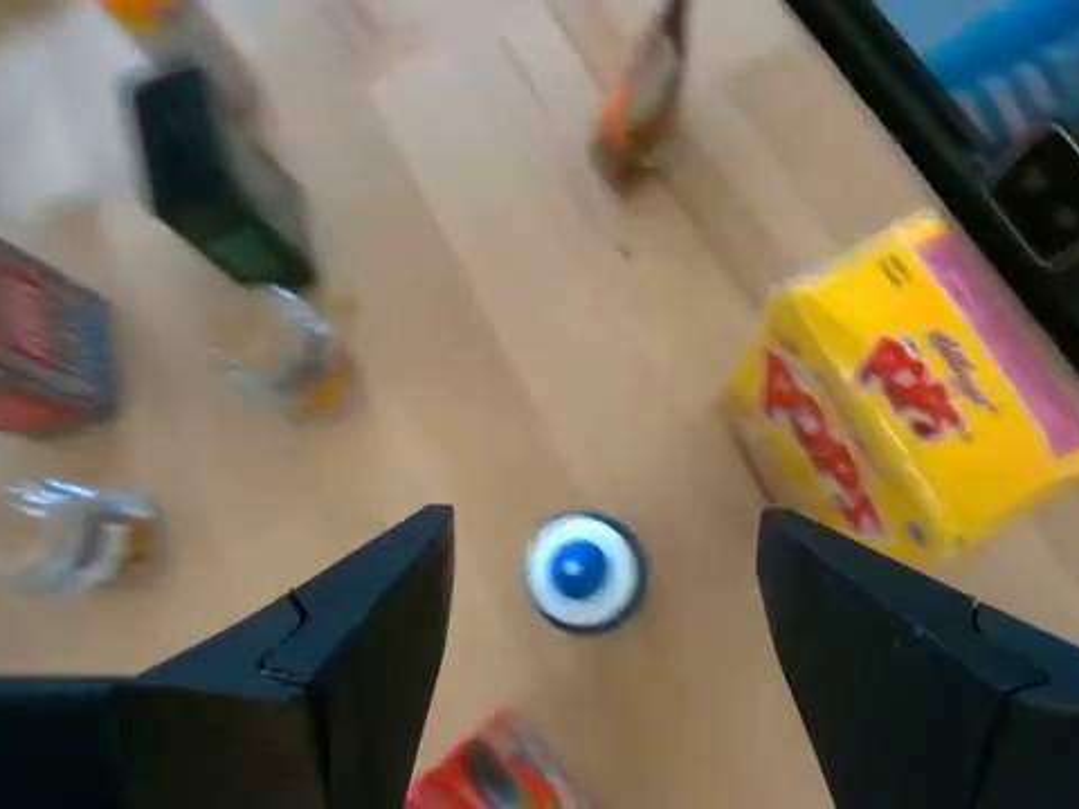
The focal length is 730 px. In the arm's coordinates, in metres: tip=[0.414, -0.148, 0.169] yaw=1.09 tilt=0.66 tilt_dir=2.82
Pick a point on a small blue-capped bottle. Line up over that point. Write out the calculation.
Small blue-capped bottle: at (583, 567)
Going straight down, the gripper lands at: (616, 578)
Gap right in the picture ≈ -0.008 m
Gap up in the picture ≈ 0.003 m
Picture right, in the arm's axes = (cos(yaw), sin(yaw)) = (cos(1.09), sin(1.09)) = (0.462, 0.887)
Picture up, in the arm's axes = (-sin(yaw), cos(yaw)) = (-0.887, 0.462)
Move = gap right × picture right + gap up × picture up = -0.008 × (0.462, 0.887) + 0.003 × (-0.887, 0.462) = (-0.006, -0.006) m
Target = tip + move = (0.414, -0.148) + (-0.006, -0.006) = (0.408, -0.154) m
Distance to move = √((-0.006)² + (-0.006)²) = 0.008 m
Lined up to begin with (within 0.02 m)? 0.008 < 0.02, so yes
